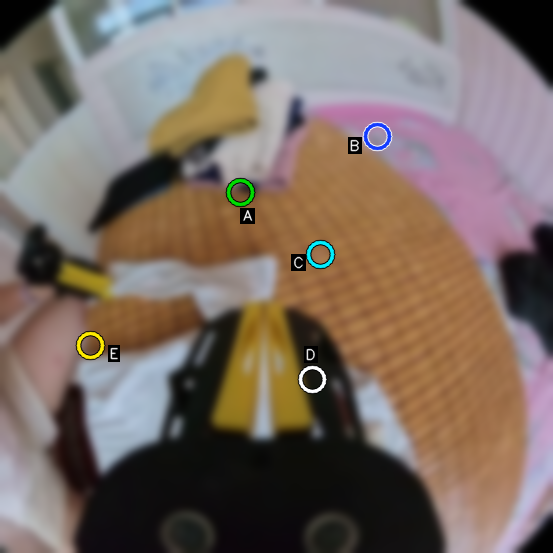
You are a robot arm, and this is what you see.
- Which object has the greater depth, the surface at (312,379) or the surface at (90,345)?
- The surface at (90,345).
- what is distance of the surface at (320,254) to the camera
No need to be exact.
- 0.36m.
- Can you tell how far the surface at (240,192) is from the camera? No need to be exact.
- 0.46m.
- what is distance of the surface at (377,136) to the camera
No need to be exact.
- 0.60m.
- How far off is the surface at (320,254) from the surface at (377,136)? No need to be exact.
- 0.61m.
